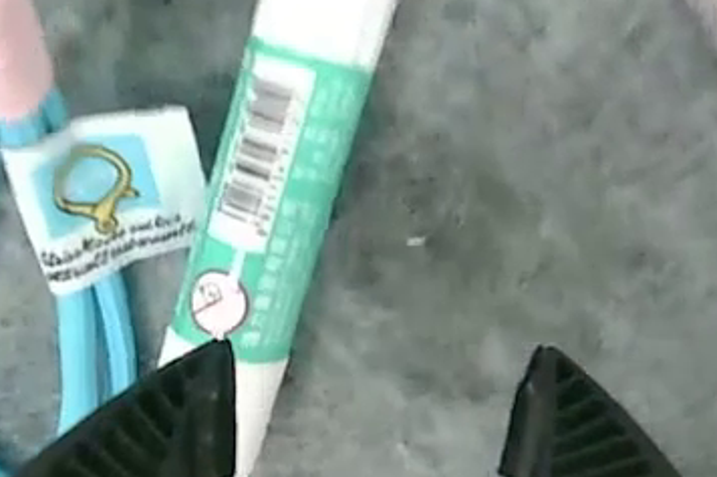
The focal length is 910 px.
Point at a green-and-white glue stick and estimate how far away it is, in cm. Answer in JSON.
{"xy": [321, 23], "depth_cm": 13.0}
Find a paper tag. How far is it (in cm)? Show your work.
Location: (109, 190)
Edges: (24, 226), (198, 157)
Size in the image = sqrt((198 - 24)^2 + (226 - 157)^2) = 187 px
Real size: about 2.9 cm
Depth = focal length * real size / size in the image = 910 * 2.9 / 187 = 14.1 cm
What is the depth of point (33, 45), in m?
0.11
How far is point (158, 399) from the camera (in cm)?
11.6
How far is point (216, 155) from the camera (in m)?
0.15
